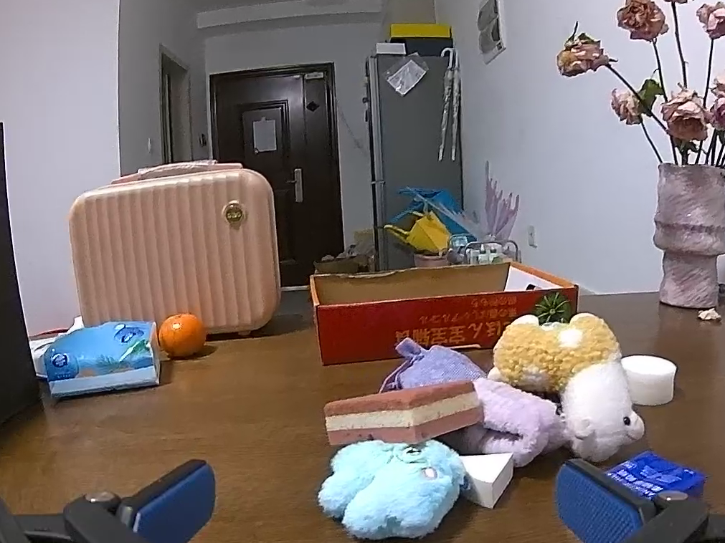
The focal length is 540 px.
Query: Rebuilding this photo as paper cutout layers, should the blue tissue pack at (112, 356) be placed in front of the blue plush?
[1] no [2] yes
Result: [1] no
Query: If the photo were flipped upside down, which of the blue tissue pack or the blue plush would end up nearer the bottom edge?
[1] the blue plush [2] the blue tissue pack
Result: [2] the blue tissue pack
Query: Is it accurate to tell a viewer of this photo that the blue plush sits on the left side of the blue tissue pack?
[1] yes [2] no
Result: [2] no
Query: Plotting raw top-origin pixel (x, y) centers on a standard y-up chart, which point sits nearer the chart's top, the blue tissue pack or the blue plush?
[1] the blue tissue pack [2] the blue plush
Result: [2] the blue plush
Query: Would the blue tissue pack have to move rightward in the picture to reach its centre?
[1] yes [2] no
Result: [1] yes
